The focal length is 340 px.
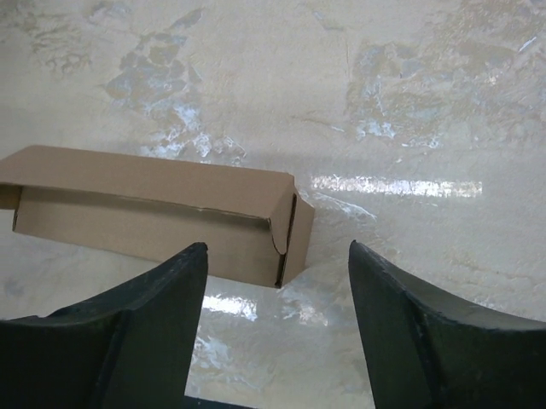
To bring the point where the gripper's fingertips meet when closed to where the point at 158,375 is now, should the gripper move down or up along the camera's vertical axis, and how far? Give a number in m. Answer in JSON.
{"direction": "down", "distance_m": 0.027}

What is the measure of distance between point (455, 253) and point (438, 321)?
0.20 meters

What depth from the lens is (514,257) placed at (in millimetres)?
235

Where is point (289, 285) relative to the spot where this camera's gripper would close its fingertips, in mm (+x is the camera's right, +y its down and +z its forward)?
(9, 42, 117)

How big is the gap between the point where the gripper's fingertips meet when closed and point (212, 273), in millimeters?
52

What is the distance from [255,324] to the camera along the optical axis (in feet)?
0.88

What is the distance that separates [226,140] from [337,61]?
0.11 metres

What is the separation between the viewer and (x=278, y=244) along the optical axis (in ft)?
0.54

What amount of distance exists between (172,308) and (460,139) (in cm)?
23.7

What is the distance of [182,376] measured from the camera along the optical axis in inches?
4.47

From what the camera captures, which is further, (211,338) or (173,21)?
(173,21)

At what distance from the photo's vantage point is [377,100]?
0.26 meters

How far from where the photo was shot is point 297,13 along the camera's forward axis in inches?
11.11

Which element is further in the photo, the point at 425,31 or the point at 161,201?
the point at 425,31

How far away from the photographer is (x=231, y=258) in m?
0.18

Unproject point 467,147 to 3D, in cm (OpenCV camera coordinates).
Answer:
(14.0, -4.6, 24.7)

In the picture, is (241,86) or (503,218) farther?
(241,86)

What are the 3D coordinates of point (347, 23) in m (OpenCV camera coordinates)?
(0.056, -0.153, 0.273)

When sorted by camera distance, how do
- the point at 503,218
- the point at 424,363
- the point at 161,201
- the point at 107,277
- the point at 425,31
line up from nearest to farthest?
the point at 424,363
the point at 161,201
the point at 503,218
the point at 425,31
the point at 107,277

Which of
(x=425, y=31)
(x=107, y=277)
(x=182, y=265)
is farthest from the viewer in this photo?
(x=107, y=277)

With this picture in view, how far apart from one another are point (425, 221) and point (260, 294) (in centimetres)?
13.9

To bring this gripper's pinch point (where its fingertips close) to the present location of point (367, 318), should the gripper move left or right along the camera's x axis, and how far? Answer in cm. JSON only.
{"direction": "right", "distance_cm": 3.3}

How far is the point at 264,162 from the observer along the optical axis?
10.93 inches

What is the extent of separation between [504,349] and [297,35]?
0.29 m

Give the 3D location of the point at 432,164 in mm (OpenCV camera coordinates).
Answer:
(115, -34, 251)

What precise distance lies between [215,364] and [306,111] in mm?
220

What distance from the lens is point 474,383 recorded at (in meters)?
0.06
